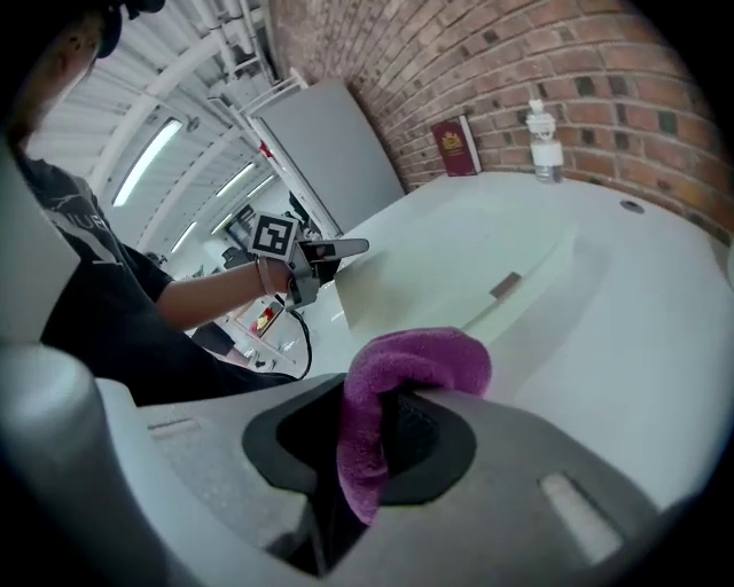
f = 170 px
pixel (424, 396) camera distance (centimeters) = 7
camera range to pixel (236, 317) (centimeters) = 108
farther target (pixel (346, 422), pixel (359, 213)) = pixel (359, 213)
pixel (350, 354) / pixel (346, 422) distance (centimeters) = 121
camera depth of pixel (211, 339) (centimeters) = 124
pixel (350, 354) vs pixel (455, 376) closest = pixel (455, 376)
